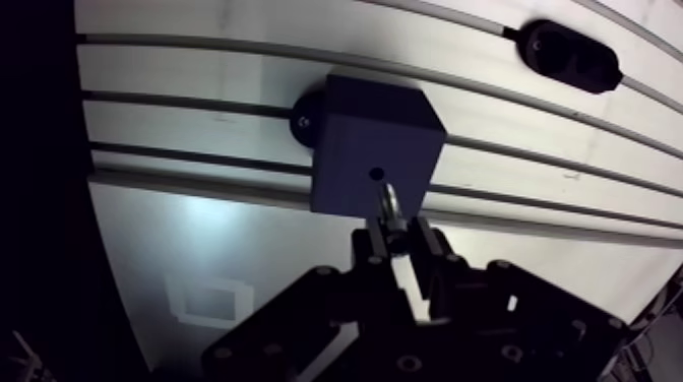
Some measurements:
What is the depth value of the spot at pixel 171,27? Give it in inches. Around 9.8 inches.
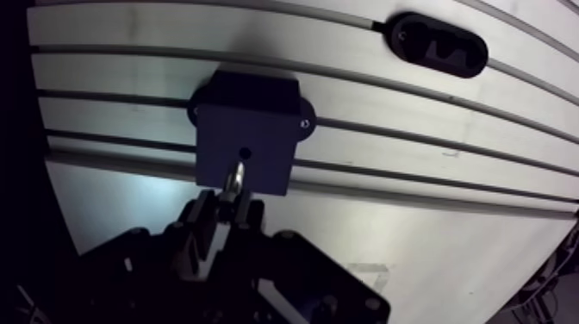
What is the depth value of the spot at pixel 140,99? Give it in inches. Around 11.6 inches.
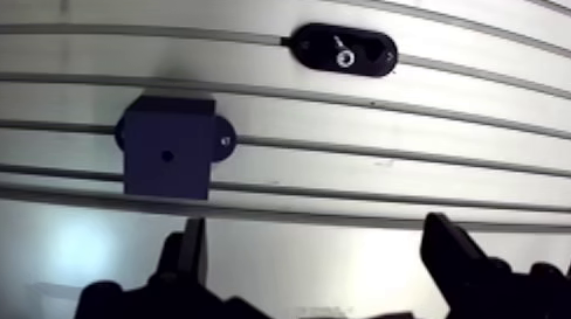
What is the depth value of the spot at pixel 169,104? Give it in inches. Around 15.2 inches.
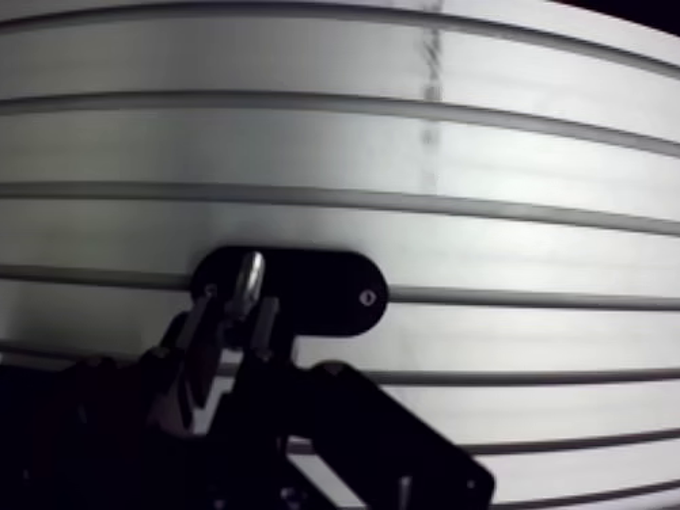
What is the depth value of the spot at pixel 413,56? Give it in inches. Around 10.2 inches.
